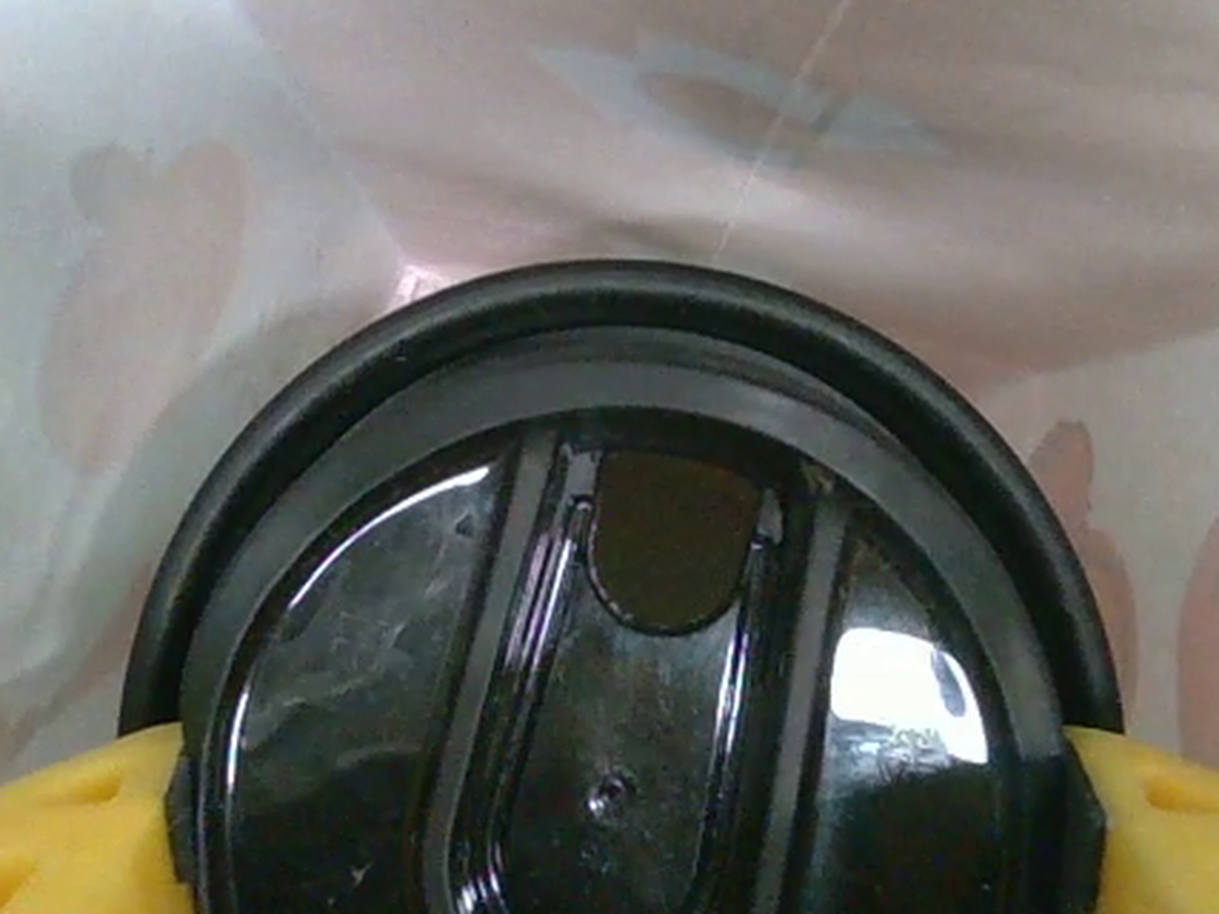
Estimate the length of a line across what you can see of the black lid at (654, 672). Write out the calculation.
Actual size ≈ 8.1 cm
Edges: (132, 675), (1108, 671)
Size in pixels = √((1108 − 132)² + (675 − 671)²) = 976 px
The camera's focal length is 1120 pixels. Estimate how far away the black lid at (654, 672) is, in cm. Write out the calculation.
Depth = focal length × actual size / size in pixels = 1120 × 8.1 / 976 = 9.3 cm
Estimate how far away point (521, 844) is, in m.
0.084
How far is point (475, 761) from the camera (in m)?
0.083
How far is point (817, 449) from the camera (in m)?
0.086
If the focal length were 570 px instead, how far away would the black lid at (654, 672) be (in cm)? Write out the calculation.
Depth = focal length × actual size / size in pixels = 570 × 8.1 / 976 = 4.7 cm
